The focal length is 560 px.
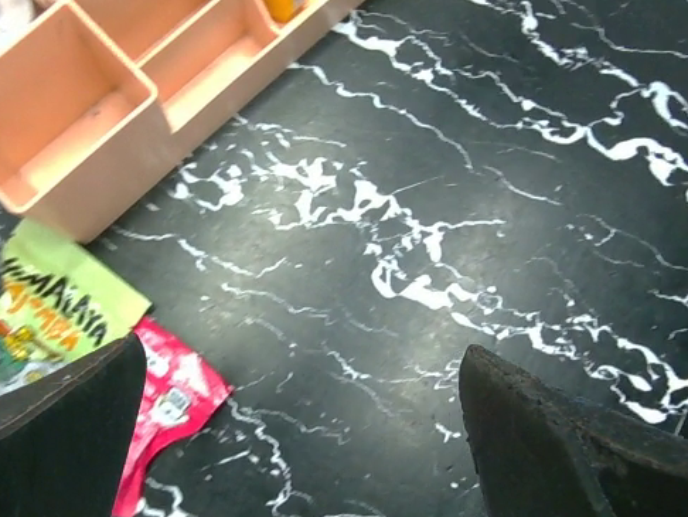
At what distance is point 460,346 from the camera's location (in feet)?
1.120

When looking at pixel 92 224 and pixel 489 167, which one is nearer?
pixel 92 224

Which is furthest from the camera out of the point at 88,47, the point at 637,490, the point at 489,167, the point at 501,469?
the point at 489,167

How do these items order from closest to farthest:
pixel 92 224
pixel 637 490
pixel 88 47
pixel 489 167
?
pixel 637 490 → pixel 88 47 → pixel 92 224 → pixel 489 167

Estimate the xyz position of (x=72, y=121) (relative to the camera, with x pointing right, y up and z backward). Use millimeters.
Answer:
(-162, 82, -324)

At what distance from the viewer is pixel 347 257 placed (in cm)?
34.0

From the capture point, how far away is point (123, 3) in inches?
11.09

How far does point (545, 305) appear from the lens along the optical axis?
353 mm

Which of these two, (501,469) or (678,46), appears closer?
(501,469)

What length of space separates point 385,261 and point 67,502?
0.261m

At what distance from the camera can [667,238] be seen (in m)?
0.370

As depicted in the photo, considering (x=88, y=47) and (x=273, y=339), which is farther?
(x=273, y=339)

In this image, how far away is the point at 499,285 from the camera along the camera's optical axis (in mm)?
350

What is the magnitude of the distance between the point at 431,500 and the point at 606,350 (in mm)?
144

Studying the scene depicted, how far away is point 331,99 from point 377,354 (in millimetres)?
161

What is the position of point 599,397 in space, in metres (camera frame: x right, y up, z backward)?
(0.158, -0.086, -0.349)

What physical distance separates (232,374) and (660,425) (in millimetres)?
266

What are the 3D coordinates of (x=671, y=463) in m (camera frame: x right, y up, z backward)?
(0.043, -0.027, -0.073)

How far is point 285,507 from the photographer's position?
12.34 inches

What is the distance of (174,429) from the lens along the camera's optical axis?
299 mm

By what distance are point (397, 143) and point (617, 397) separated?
0.209 m

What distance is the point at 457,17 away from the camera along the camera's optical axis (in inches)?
14.70

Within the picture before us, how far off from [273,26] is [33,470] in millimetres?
276
